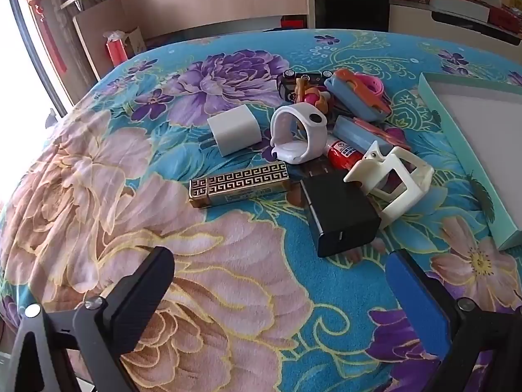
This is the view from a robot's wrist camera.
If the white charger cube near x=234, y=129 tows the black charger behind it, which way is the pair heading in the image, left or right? left
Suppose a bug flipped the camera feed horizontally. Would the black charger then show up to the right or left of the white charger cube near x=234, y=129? left
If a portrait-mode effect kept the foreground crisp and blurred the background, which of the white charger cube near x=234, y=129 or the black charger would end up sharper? the black charger
